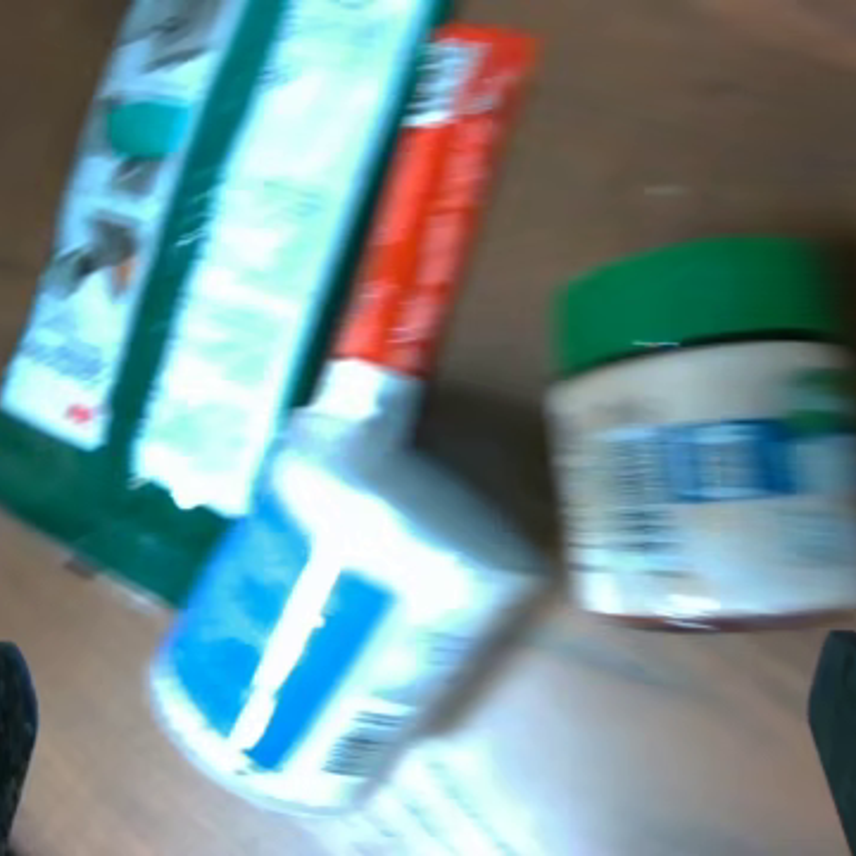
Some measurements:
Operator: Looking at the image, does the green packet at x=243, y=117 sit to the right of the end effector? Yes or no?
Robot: No
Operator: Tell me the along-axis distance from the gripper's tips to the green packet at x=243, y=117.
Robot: ~22.6 centimetres
